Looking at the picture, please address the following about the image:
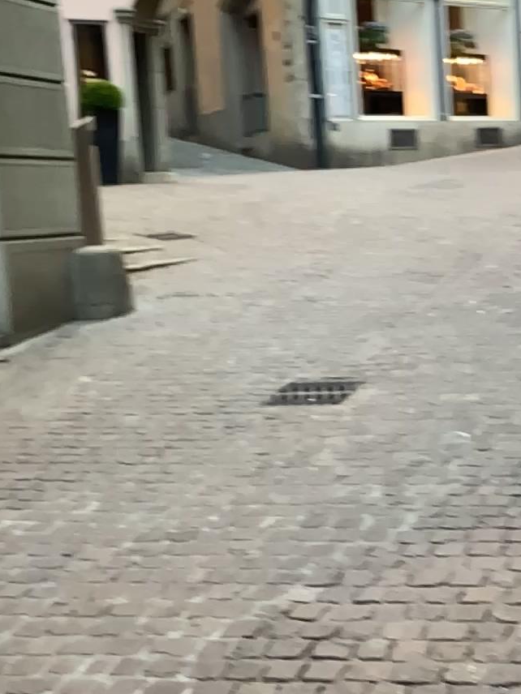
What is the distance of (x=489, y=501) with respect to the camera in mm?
3930

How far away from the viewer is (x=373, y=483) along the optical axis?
4.24 meters

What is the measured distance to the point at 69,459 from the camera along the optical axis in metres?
4.99

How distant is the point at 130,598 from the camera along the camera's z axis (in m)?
3.50
